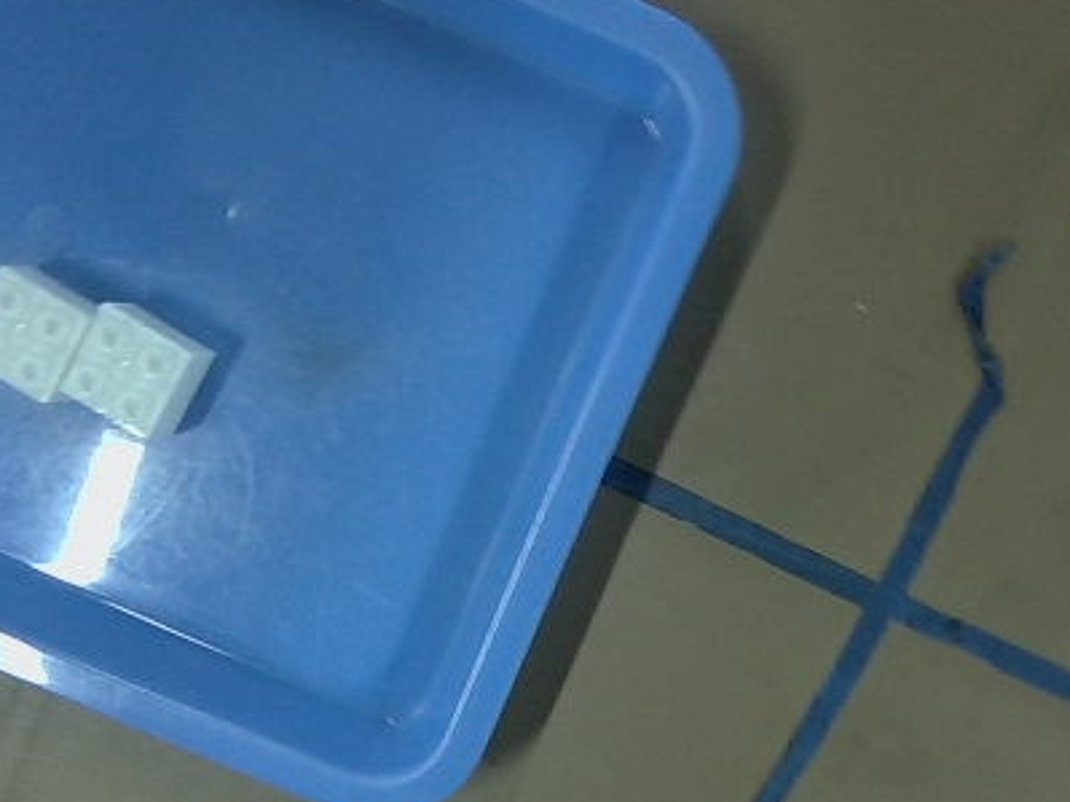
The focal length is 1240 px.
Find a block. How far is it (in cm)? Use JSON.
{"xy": [30, 320], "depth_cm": 38.7}
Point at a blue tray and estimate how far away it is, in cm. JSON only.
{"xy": [406, 164], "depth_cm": 39.2}
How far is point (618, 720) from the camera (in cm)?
42.1
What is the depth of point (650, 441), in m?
0.405
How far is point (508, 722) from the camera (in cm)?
42.3
